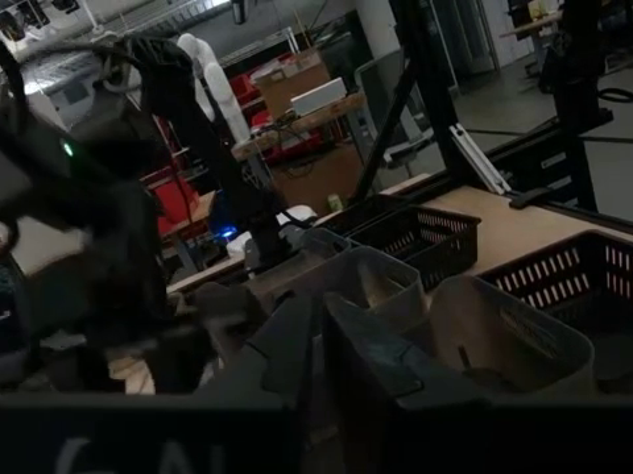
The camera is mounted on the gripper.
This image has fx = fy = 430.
Please report the distance between the lens and pixel column 540, row 329. Measure in mm. Number only. 304
Work out how far pixel column 464, row 228 is from the camera's viewpoint. Measure in mm. Number only. 511
Pixel column 433, row 102 from pixel column 458, row 383, distance? Measure in mm. Number only. 768
In this picture, how far from the camera is pixel column 89, row 271? Measure in mm. Number only. 239
Report the depth value at pixel column 458, row 383. Measure in mm. Number only. 63
